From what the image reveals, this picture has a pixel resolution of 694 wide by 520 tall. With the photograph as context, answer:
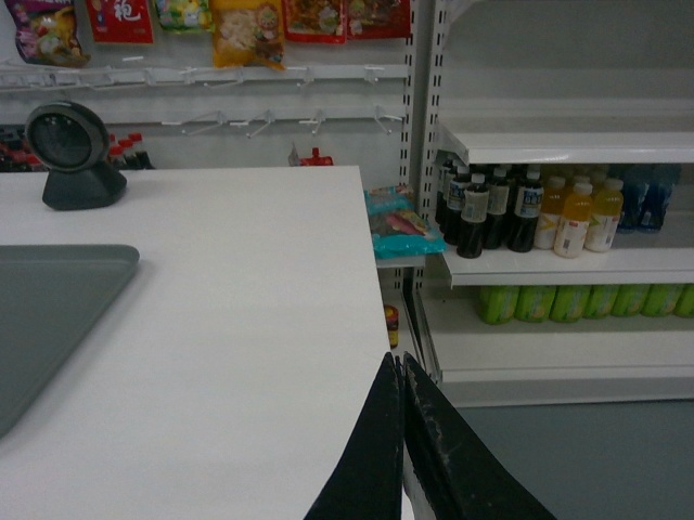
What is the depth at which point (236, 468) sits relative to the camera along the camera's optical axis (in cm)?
25.5

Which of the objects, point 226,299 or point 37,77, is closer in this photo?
point 226,299

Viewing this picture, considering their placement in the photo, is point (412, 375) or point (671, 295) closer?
point (412, 375)

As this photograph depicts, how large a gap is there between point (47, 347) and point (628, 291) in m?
1.390

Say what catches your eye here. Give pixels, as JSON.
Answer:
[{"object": "bare white shelf board", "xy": [564, 141]}]

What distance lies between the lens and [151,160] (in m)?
1.210

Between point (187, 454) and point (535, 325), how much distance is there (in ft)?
3.940

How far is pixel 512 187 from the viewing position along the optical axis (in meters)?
1.085

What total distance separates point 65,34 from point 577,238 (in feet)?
4.273

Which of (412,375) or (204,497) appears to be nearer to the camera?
(412,375)

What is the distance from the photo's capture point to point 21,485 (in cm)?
24.4

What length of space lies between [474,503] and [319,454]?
0.221 meters

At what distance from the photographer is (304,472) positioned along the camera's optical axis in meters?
0.252

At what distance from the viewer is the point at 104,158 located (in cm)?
60.4

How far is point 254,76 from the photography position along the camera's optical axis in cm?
110.0

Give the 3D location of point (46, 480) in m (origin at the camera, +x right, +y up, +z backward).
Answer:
(-0.177, -0.122, -0.247)

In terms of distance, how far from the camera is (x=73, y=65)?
1.053 m

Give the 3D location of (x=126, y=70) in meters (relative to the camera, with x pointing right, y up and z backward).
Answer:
(-0.572, 0.493, -1.081)
